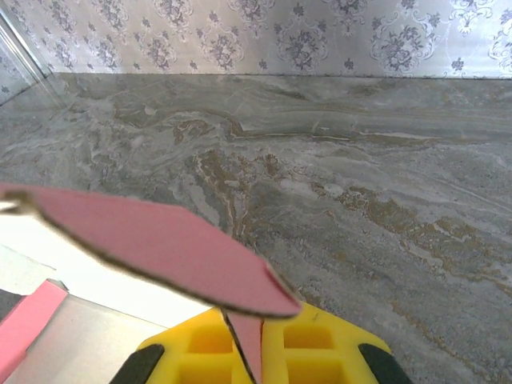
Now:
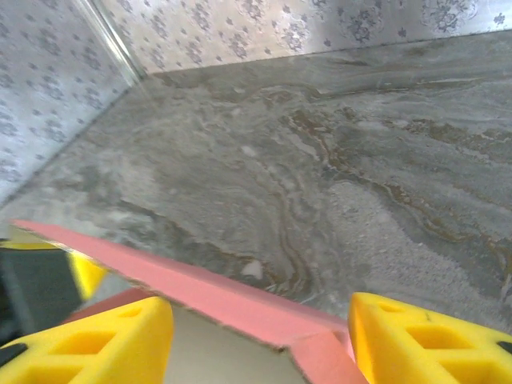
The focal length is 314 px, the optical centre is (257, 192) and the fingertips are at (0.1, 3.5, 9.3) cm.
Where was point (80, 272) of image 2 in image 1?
out of view
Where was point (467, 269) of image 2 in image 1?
out of view
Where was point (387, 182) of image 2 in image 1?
[304, 288]
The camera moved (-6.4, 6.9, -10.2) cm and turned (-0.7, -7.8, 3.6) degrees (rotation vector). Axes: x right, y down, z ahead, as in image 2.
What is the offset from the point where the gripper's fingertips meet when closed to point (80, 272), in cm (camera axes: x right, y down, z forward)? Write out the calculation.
Match in image 1: out of view, so can't triangulate
Estimated depth: about 19.2 cm
Right of the camera = (x - centre x) * depth / focal length = (80 - 257) * 19.2 / 314 = -10.8 cm
Down from the camera = (y - centre y) * depth / focal length = (272 - 192) * 19.2 / 314 = 4.9 cm
Offset = (right, down, depth) - fingertips = (-10.8, 4.9, 19.2) - (0.1, 3.5, 9.3) = (-10.9, 1.4, 9.9) cm
Between the fingers? no
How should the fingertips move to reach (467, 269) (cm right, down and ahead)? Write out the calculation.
Match in image 1: out of view, so can't triangulate
Estimated depth: about 22.9 cm
Right of the camera: about 15.6 cm
Down from the camera: about 5.7 cm
Offset = (right, down, depth) - fingertips = (15.6, 5.7, 22.9) - (0.1, 3.5, 9.3) = (15.5, 2.2, 13.6) cm
Between the fingers? no
